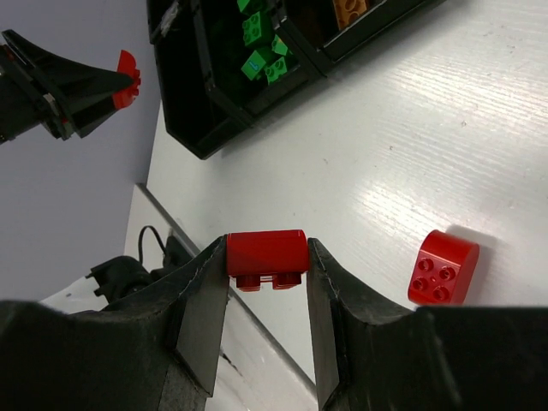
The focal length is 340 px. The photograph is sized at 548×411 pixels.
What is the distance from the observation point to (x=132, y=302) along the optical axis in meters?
0.077

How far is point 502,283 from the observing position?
249 millimetres

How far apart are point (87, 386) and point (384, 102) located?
318 millimetres

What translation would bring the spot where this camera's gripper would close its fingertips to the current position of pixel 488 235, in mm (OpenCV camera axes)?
(164, 6, 105)

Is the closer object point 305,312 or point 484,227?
point 484,227

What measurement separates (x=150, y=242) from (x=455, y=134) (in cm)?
61.8

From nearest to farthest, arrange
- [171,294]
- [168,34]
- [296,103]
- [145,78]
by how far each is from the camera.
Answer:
[171,294]
[296,103]
[168,34]
[145,78]

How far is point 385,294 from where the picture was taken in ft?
1.048

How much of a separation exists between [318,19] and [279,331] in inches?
14.33

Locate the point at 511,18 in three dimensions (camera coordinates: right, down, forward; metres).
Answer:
(0.165, -0.133, 0.237)

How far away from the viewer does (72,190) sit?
67.6cm

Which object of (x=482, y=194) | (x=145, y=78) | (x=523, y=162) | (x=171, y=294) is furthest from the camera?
(x=145, y=78)

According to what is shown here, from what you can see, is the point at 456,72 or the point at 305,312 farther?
the point at 305,312

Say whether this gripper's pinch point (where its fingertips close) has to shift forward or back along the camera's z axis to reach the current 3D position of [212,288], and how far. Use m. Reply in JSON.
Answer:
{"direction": "back", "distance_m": 0.041}

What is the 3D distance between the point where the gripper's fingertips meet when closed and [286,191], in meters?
0.266

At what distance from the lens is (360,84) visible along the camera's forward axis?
331mm

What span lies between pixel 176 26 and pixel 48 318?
49.3 centimetres

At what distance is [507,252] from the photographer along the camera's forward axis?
0.246m

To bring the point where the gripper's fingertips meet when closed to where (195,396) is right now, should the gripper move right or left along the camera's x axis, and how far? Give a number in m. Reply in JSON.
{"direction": "left", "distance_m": 0.018}

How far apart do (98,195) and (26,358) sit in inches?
30.46

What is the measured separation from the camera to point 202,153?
48.5 cm

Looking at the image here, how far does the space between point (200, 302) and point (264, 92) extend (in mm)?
315

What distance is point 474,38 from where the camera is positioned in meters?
0.255

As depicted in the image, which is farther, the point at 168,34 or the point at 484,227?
the point at 168,34

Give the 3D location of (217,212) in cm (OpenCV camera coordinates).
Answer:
(-9.8, 1.4, 52.4)

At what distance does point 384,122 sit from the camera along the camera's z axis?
0.313 m

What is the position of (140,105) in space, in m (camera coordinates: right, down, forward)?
(-0.284, -0.199, 0.679)
